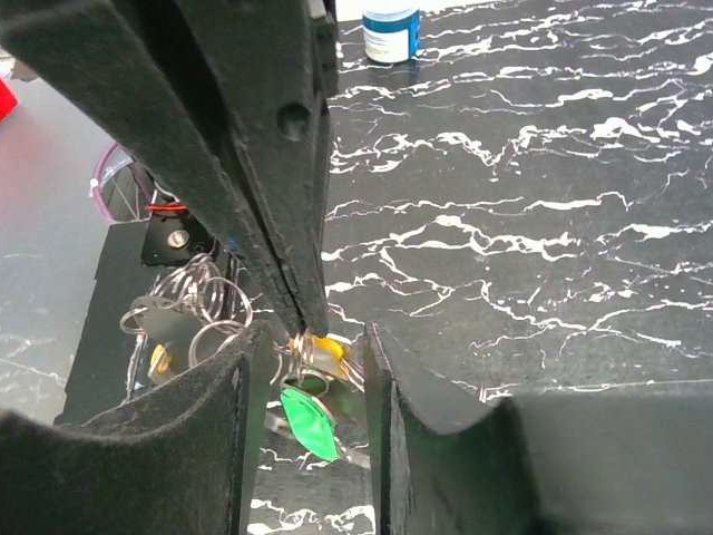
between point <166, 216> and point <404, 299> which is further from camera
point <166, 216>

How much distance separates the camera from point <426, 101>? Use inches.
20.4 inches

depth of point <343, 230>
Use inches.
16.9 inches

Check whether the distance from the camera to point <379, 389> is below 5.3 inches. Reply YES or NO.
YES

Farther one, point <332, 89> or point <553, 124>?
point <553, 124>

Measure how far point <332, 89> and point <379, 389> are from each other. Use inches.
3.9 inches

